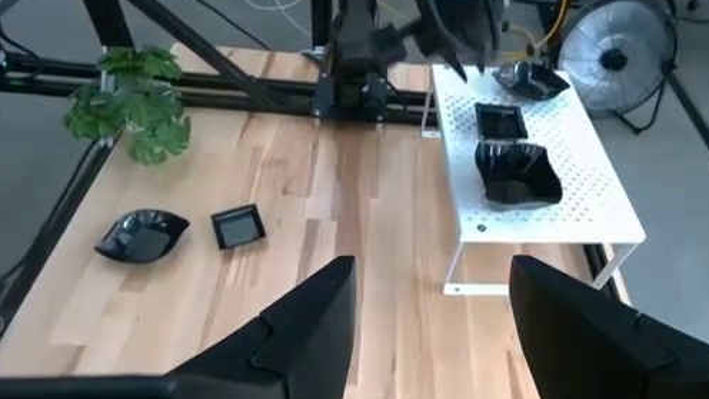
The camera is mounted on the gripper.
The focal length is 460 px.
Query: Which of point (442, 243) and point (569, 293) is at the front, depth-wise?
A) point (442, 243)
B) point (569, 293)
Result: B) point (569, 293)
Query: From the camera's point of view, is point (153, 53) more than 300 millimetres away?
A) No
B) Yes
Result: B) Yes
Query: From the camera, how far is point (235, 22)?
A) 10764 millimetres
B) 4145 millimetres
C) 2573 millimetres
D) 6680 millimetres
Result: C) 2573 millimetres
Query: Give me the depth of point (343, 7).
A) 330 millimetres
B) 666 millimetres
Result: B) 666 millimetres
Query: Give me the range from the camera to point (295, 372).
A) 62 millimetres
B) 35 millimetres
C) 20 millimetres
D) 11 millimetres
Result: A) 62 millimetres
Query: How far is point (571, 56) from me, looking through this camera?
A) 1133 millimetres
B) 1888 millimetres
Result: B) 1888 millimetres
